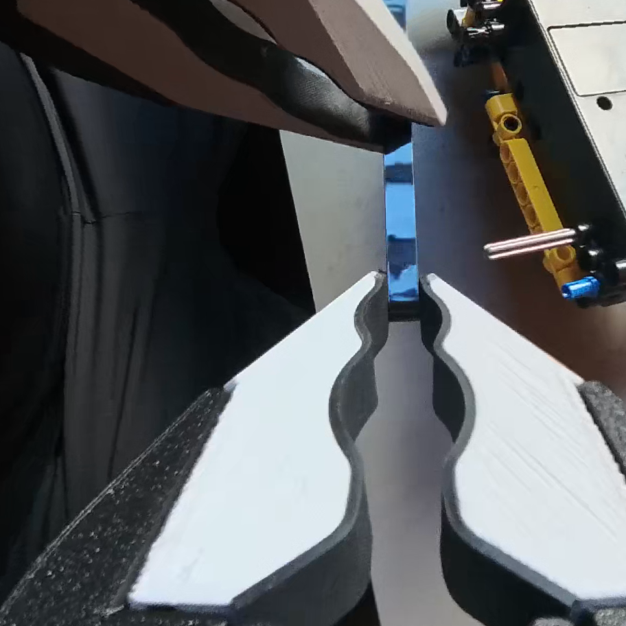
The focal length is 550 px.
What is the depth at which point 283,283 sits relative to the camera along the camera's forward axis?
35.8cm

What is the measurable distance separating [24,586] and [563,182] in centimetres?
15.9

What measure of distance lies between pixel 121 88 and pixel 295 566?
0.141 metres

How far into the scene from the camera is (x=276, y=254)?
0.366 m

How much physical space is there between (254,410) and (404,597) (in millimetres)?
151

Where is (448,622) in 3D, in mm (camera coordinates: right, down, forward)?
(53, 120, 202)

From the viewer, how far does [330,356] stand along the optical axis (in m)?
0.104

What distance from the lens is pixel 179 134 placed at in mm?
333

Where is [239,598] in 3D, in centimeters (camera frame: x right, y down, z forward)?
(-0.8, 3.3, 6.4)

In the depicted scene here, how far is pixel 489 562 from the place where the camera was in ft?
0.210

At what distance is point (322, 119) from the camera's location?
14.9 centimetres

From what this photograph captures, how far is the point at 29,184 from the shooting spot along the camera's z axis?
285mm

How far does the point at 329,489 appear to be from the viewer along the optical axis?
0.251 ft

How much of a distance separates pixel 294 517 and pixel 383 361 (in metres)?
0.141

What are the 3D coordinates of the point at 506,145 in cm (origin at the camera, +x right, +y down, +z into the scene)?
(6.5, -5.5, 17.6)

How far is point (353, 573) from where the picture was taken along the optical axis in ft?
0.231
